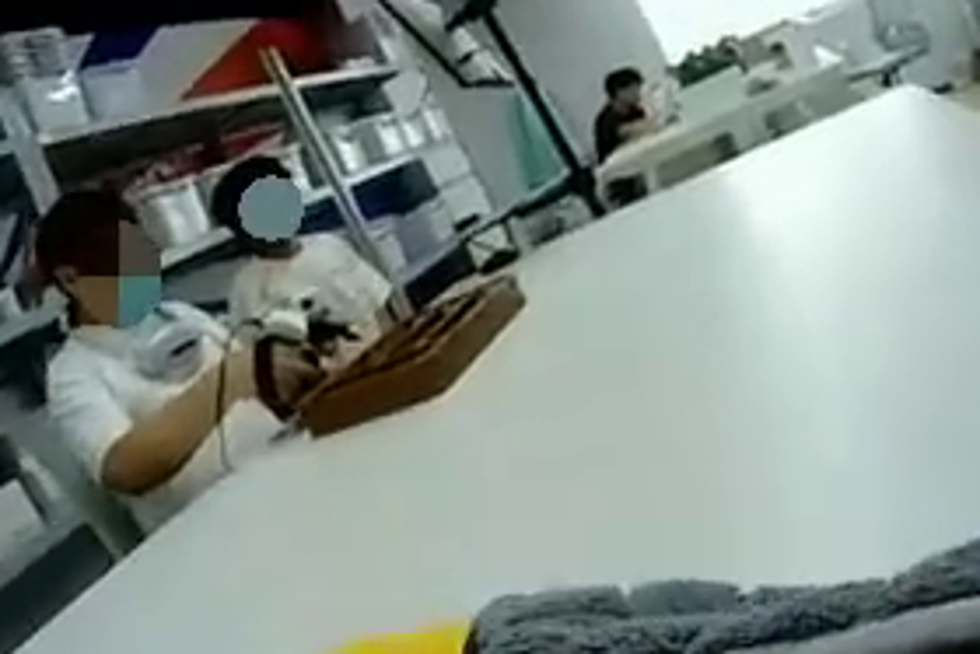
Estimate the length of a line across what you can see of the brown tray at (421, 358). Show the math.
Physical size ≈ 39.0 cm
Edge pixels: (304, 425), (523, 300)
Size in pixels = √((523 - 304)² + (425 - 300)²) = 252 px
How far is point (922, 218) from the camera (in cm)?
61.2
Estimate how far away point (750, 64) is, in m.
3.287
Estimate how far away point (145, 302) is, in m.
1.420
